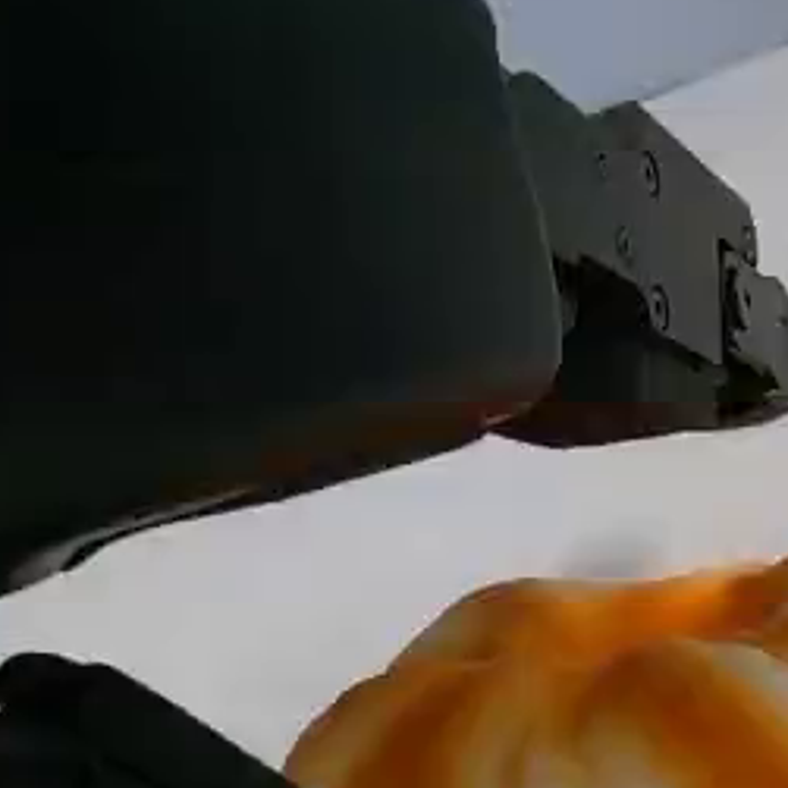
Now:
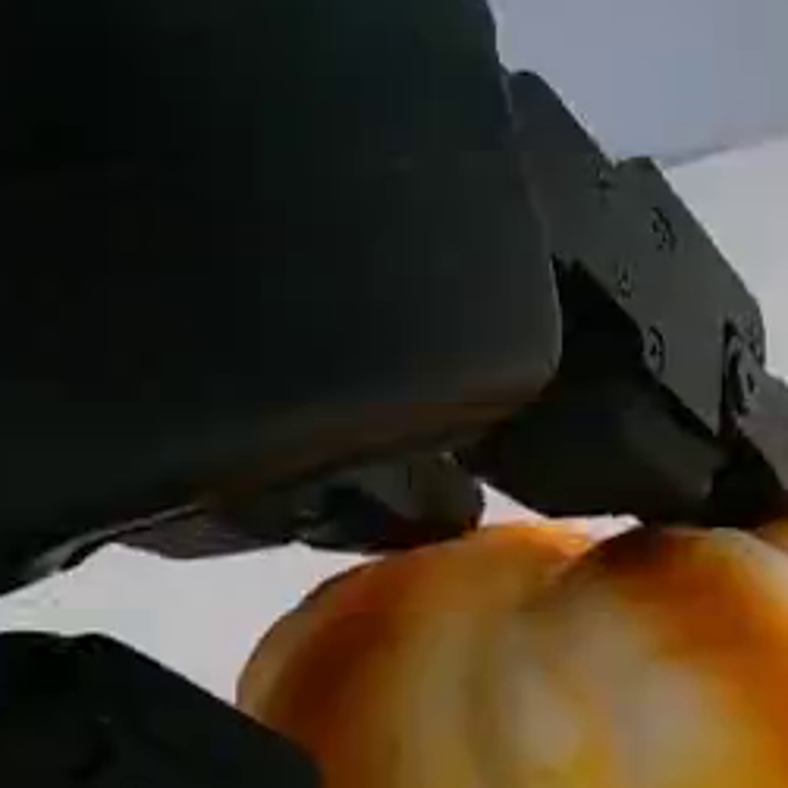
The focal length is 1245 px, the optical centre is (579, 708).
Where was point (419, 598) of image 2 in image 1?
[442, 754]
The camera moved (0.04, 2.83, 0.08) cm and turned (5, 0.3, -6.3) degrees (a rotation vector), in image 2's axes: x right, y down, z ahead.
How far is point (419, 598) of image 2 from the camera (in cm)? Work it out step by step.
Same point in image 1: (442, 754)
Lens distortion: small
Without the rotation = (442, 754) rotated by (-5, -0.3, 6.3) degrees = (424, 847)
Parallax in y = 847 - 598 = 249 px
Pixels from centre = 847 - 708 = 139 px
Depth = (focal length * move down - pixels from centre * move ahead) / parallax = (1245 * 2.83 - 139 * 0.08) / 249 = (3523.35 - 11.12) / 249 = 3512.23 / 249 = 14.1 cm
